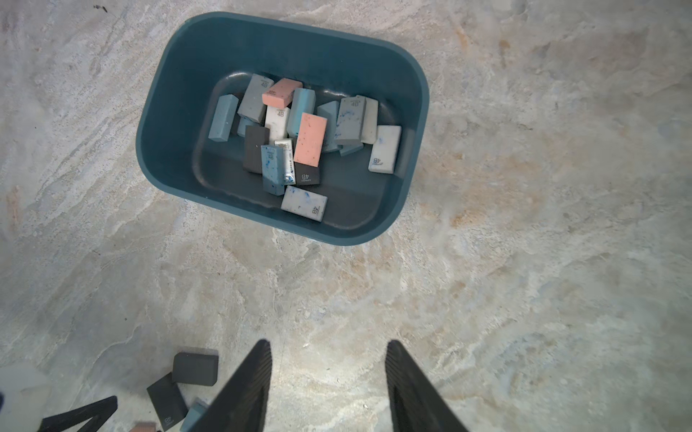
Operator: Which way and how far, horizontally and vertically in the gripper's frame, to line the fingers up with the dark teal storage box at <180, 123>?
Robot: left 15.9 centimeters and up 5.5 centimeters
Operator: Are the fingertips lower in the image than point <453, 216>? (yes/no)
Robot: yes
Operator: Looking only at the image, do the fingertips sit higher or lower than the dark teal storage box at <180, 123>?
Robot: lower
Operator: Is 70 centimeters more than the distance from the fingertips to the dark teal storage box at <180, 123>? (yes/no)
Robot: yes
